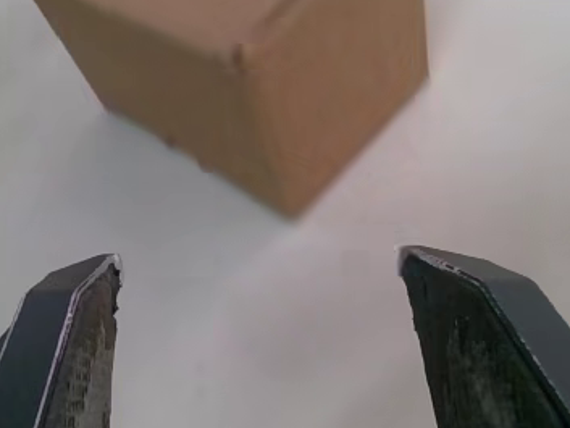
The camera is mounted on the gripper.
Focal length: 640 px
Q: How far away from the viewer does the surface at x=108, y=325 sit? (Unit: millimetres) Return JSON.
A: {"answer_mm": 87}
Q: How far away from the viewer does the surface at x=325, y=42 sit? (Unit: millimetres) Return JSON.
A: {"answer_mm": 165}
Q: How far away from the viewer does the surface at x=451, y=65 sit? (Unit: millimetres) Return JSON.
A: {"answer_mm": 215}
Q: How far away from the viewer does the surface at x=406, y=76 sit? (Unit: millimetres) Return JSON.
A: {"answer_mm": 203}
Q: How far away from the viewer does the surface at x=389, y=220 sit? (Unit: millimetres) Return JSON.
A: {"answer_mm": 185}
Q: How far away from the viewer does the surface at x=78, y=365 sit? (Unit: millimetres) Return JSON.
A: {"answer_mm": 69}
